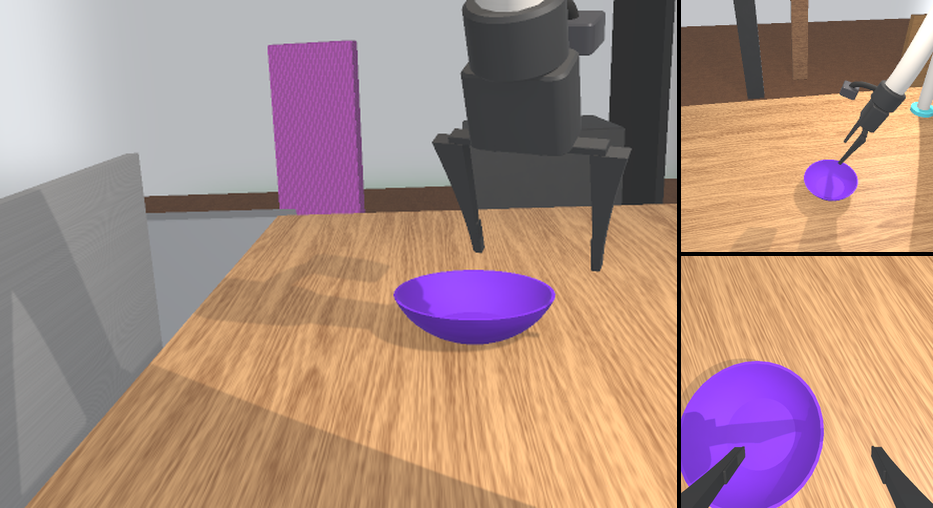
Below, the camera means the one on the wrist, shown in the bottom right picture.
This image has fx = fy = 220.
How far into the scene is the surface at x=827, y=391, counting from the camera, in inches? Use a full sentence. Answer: The surface at x=827, y=391 appears at a camera distance of 9.8 in.
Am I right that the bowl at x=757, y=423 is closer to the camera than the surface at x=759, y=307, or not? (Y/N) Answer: Y
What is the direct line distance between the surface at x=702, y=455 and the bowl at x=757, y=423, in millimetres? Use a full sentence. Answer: In the real scene, the surface at x=702, y=455 and the bowl at x=757, y=423 are separated by 61 mm, point to point.
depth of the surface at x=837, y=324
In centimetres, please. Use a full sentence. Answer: From the viewpoint of this photo, the surface at x=837, y=324 is 27.1 cm away.
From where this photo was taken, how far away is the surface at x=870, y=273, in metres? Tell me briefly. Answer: The surface at x=870, y=273 is at a depth of 0.285 m.
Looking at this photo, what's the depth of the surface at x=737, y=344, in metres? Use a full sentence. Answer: The distance from the camera to the surface at x=737, y=344 is 0.281 m.
